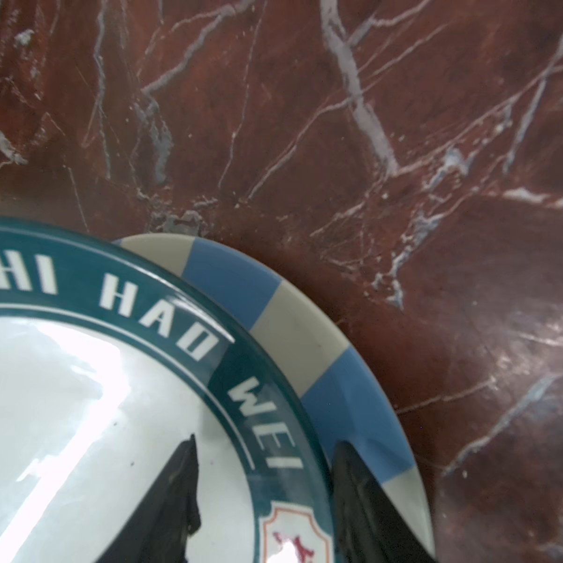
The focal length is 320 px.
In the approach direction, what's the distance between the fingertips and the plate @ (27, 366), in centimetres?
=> 1.6
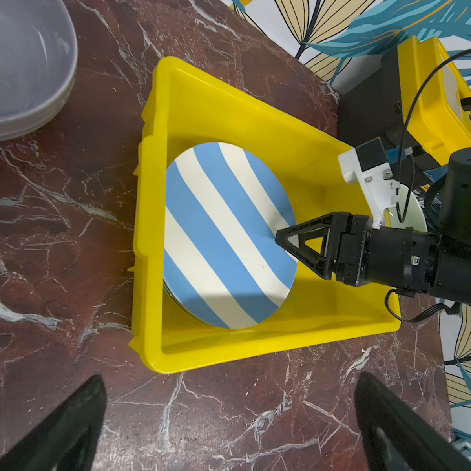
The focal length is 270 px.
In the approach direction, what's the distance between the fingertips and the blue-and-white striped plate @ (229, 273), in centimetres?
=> 18.7
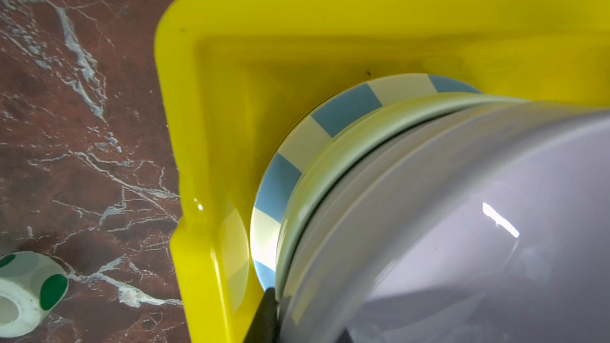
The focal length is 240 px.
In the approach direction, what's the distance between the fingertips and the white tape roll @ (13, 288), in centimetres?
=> 6.0
